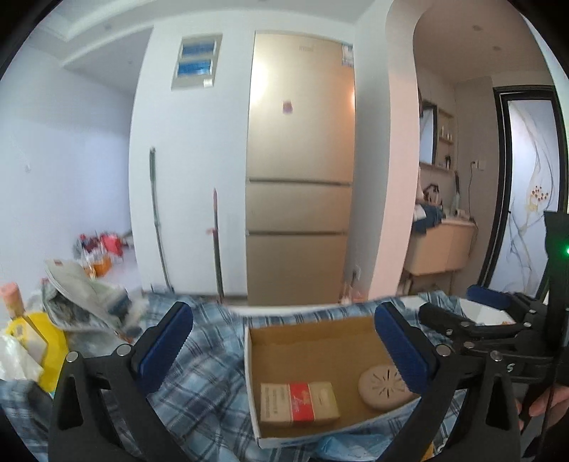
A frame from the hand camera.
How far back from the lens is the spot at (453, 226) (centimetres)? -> approximately 127.0 centimetres
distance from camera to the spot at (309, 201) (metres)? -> approximately 1.030 metres
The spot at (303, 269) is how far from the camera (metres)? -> approximately 1.129 metres
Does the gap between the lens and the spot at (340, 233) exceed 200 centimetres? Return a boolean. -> false
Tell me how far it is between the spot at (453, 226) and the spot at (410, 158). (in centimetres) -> approximately 65.8 centimetres
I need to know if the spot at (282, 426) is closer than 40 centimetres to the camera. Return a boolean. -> true
